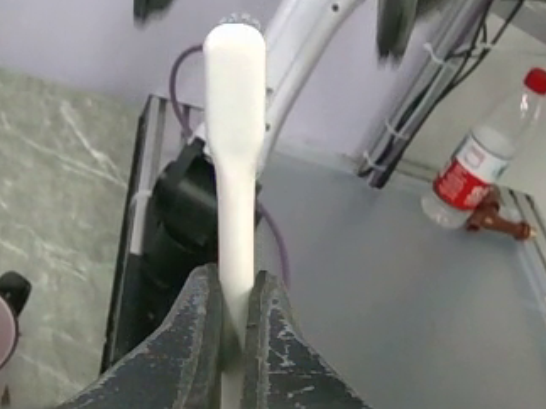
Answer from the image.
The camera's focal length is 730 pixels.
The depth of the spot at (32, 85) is 82.1 centimetres.
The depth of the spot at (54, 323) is 59.8 centimetres.
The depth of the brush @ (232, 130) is 12.1 centimetres.
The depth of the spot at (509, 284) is 89.6 centimetres.
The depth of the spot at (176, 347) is 10.0 centimetres.
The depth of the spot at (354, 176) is 93.9 centimetres.
